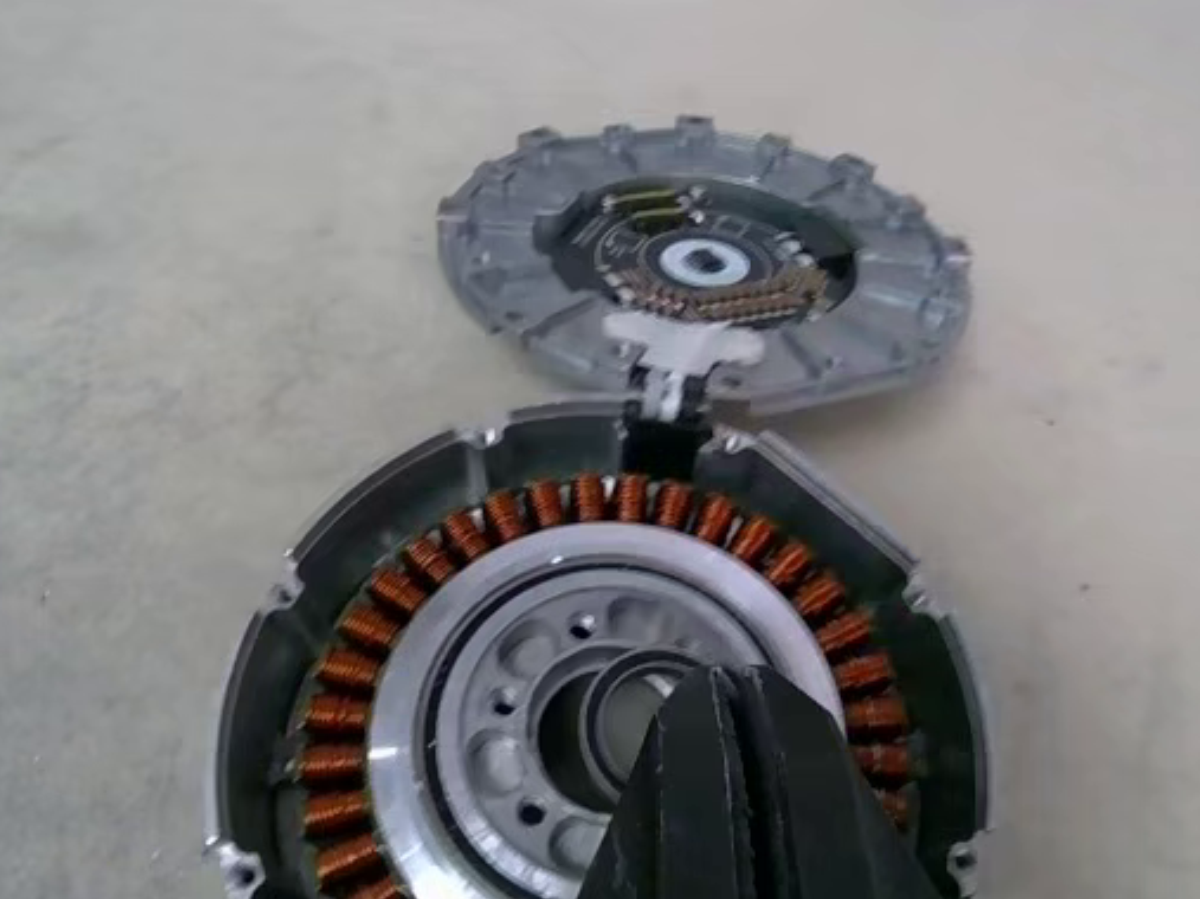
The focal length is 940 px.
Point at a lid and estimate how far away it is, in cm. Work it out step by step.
Location: (692, 225)
Opposite edges: (439, 225), (969, 297)
Size in the image = √((969 - 439)² + (297 - 225)²) = 535 px
Real size ≈ 8.9 cm
Distance = focal length × real size / size in the image = 940 × 8.9 / 535 = 15.6 cm
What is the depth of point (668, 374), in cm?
12.3
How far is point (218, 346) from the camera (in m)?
0.15
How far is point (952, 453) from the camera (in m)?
0.15
